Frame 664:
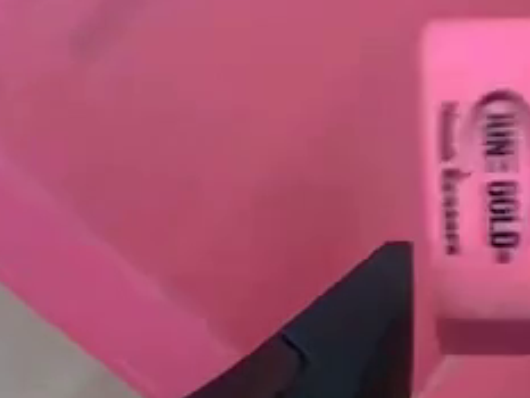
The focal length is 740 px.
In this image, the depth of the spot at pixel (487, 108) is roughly 0.093 m.
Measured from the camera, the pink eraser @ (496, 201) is 0.093 m away.
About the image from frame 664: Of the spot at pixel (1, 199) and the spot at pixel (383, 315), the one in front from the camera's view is the spot at pixel (383, 315).
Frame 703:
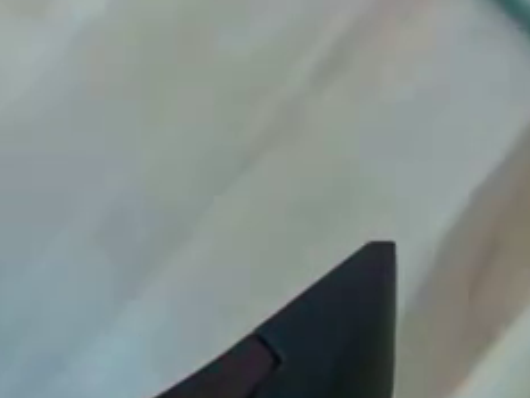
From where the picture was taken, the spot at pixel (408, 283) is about 0.261 m away.
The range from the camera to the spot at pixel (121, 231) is 0.262 m.
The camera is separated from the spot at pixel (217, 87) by 0.259 m.
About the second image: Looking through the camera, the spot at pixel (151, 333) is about 0.263 m away.
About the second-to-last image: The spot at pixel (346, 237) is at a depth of 0.166 m.
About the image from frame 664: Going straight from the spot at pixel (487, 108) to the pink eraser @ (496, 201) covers 0.012 m.
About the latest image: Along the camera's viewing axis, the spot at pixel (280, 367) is 0.070 m out.
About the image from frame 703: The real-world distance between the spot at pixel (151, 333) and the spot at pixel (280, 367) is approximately 0.199 m.
